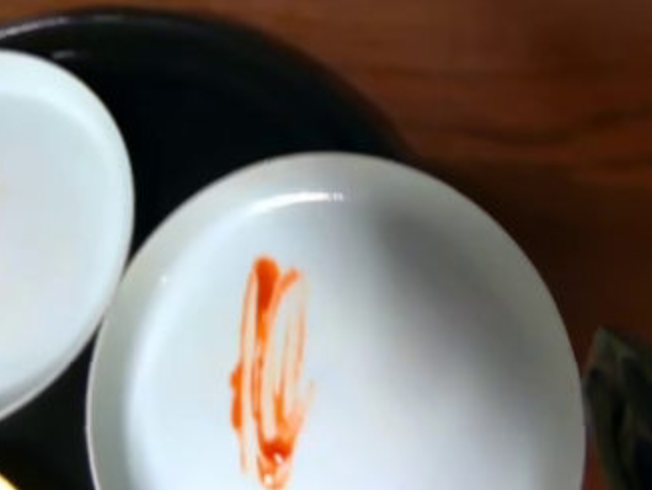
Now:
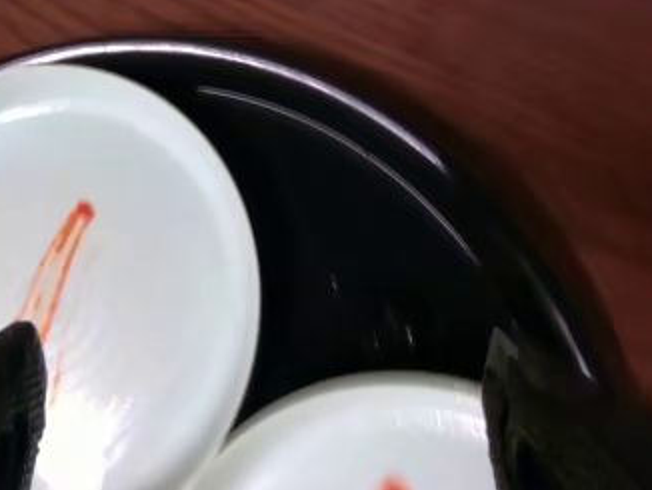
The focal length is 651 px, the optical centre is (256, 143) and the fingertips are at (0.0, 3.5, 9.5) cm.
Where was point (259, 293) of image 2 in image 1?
[133, 187]
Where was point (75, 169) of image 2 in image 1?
out of view
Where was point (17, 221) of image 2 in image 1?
out of view
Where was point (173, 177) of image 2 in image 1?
[55, 122]
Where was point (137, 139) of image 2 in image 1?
[21, 101]
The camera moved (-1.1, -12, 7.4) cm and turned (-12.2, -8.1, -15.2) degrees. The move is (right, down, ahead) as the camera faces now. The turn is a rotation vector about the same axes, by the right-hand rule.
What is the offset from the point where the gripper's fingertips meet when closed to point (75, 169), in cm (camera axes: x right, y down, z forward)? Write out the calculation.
In image 1: out of view, so can't triangulate
Depth by eye ≈ 27.1 cm
Right of the camera = (x − centre x) × depth / focal length = (75 − 256) × 27.1 / 651 = -7.5 cm
Down from the camera = (y − centre y) × depth / focal length = (169 − 143) × 27.1 / 651 = 1.1 cm
Offset = (right, down, depth) − fingertips = (-7.5, 1.1, 27.1) − (0.0, 3.5, 9.5) = (-7.5, -2.4, 17.6) cm
Would closing now pinch that exact spot? no
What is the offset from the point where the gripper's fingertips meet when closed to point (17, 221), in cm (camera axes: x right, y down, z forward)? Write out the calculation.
In image 1: out of view, so can't triangulate
Depth by eye ≈ 27.2 cm
Right of the camera = (x − centre x) × depth / focal length = (17 − 256) × 27.2 / 651 = -10.0 cm
Down from the camera = (y − centre y) × depth / focal length = (221 − 143) × 27.2 / 651 = 3.3 cm
Offset = (right, down, depth) − fingertips = (-10.0, 3.3, 27.2) − (0.0, 3.5, 9.5) = (-10.0, -0.2, 17.7) cm
Would closing now pinch that exact spot? no
